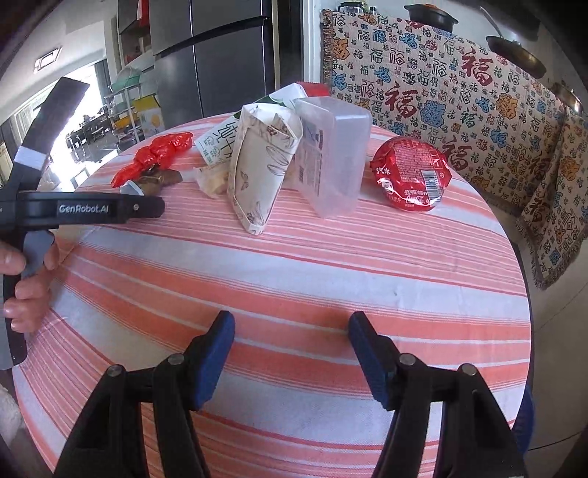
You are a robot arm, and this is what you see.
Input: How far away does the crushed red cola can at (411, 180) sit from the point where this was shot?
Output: 19 centimeters
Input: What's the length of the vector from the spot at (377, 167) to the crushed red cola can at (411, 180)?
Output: 4 centimeters
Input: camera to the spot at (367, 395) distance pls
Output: 11 centimeters
